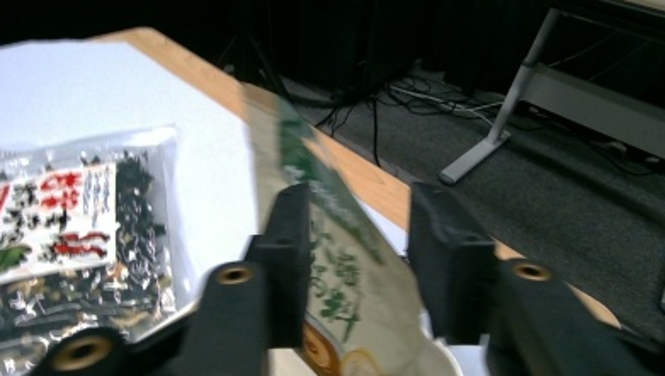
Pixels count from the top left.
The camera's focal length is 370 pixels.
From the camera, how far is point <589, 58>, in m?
1.468 metres
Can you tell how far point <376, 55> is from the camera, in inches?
65.1 inches
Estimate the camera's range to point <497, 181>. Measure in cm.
149.8 centimetres
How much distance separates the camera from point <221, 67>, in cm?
157.4 centimetres
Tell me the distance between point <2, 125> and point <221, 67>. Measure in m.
1.266 metres
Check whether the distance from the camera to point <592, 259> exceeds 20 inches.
Yep
